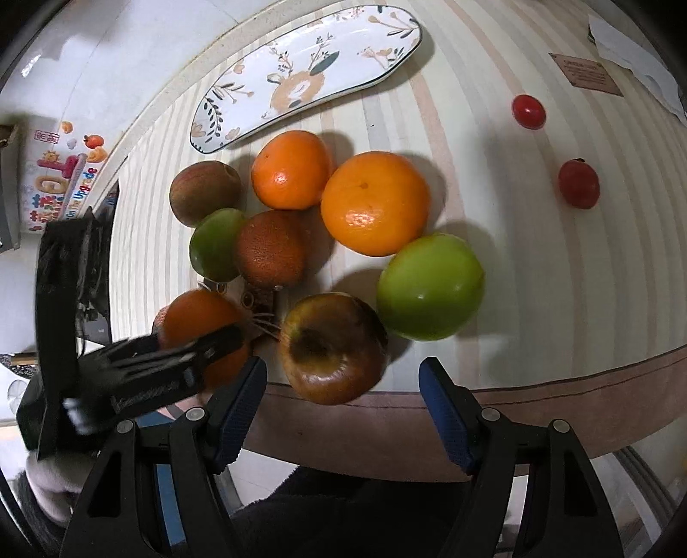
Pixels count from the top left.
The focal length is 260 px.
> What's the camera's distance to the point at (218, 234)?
17.9cm.
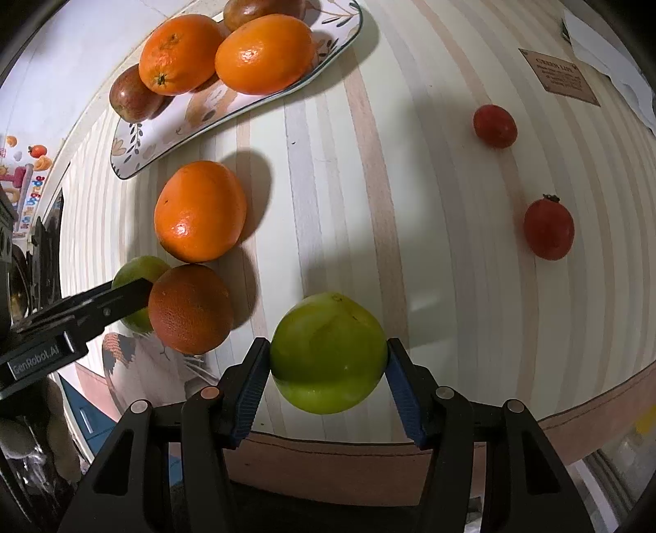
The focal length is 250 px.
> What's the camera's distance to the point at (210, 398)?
6.8cm.
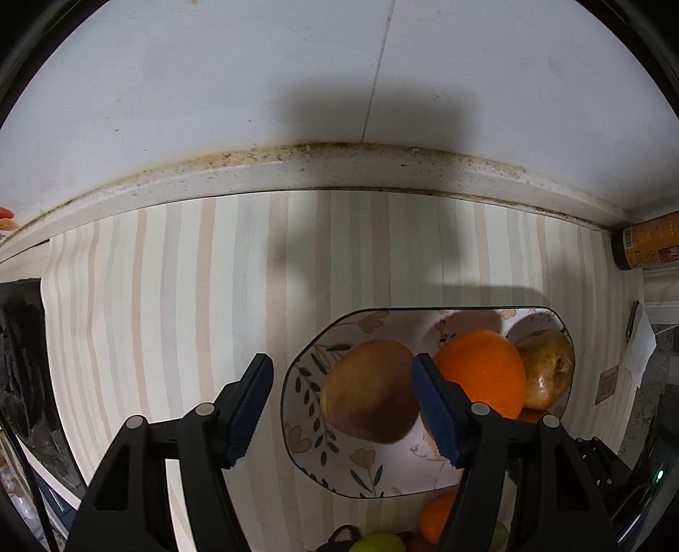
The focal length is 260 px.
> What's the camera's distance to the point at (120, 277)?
18.4cm.
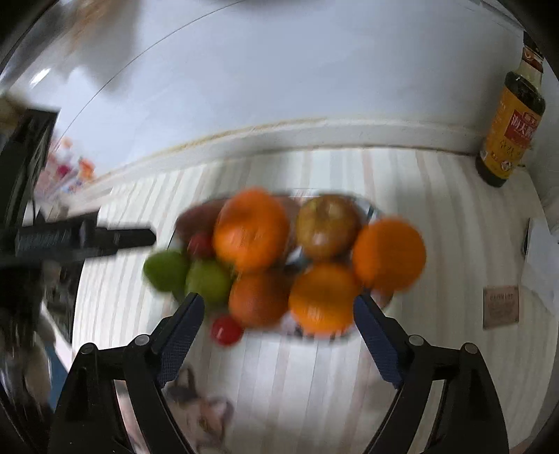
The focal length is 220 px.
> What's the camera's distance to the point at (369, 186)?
24.4cm.
